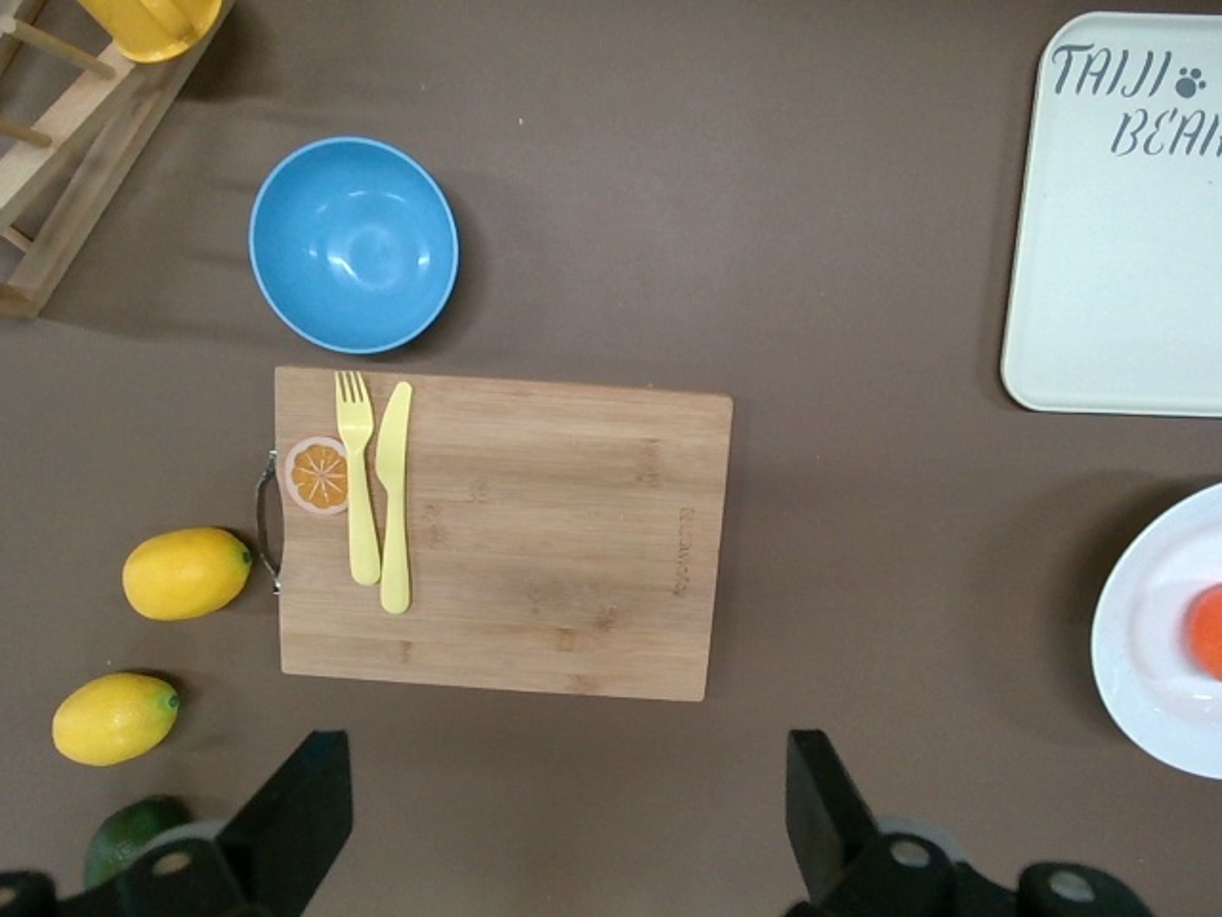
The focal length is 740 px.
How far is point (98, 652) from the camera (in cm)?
57.8
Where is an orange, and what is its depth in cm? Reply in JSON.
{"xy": [316, 463], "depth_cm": 53.5}
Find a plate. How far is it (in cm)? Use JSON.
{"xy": [1159, 698], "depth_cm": 58.0}
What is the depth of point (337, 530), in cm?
54.6
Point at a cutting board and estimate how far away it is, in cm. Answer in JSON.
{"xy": [566, 505], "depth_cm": 54.4}
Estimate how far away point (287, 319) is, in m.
0.478
